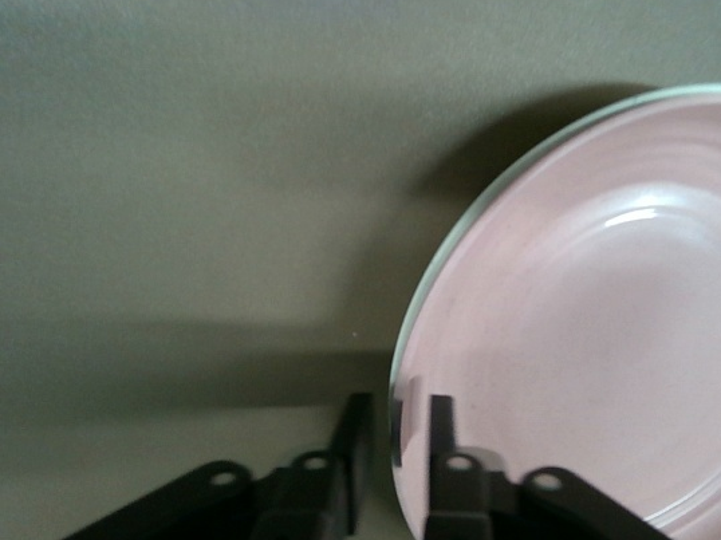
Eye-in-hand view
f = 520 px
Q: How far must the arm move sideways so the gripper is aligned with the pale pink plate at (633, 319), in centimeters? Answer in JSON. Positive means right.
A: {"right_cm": 8.1}
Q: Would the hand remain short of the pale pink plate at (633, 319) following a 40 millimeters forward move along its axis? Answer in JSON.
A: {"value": false}
